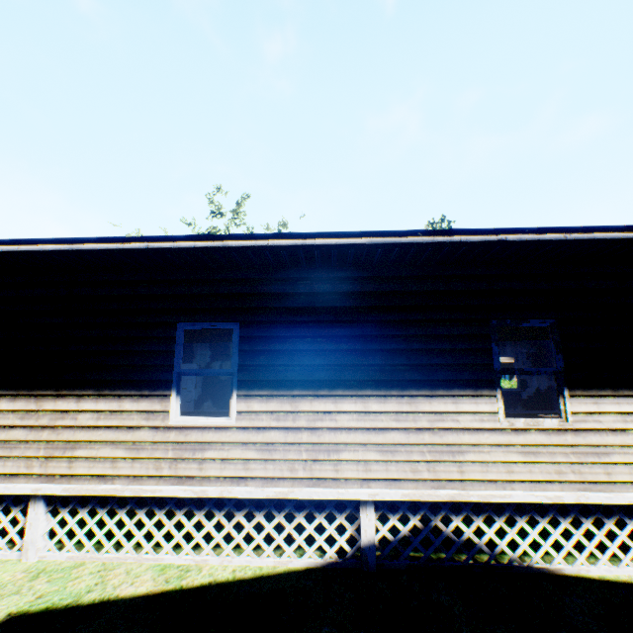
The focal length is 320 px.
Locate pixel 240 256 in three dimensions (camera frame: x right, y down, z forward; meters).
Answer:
(-1.15, -0.91, 4.82)

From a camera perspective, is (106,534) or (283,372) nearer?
(283,372)

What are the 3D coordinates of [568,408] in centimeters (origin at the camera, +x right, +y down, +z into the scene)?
(372, 137, 468)

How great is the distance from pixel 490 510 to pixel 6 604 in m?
6.32

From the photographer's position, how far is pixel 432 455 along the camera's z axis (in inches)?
184

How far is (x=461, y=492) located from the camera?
14.8 feet

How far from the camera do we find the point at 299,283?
523 centimetres

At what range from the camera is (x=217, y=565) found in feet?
15.1

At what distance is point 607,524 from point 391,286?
4549mm

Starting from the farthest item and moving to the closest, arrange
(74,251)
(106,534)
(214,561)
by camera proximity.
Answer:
1. (106,534)
2. (214,561)
3. (74,251)

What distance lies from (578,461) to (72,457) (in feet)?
24.8

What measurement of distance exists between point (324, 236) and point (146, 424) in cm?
397

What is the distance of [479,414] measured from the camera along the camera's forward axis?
187 inches

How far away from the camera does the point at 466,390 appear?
15.8 ft

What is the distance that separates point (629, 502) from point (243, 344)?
591cm

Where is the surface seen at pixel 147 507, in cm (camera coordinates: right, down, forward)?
(-256, 291, 480)

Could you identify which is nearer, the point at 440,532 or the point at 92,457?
the point at 92,457

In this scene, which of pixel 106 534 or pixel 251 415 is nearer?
pixel 251 415

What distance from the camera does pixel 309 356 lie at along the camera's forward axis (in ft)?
16.4

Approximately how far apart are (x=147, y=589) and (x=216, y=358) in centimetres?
1151

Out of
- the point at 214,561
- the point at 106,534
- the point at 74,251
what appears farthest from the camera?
the point at 106,534

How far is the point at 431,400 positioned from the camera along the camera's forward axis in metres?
4.81

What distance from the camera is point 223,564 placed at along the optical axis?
4.61 m
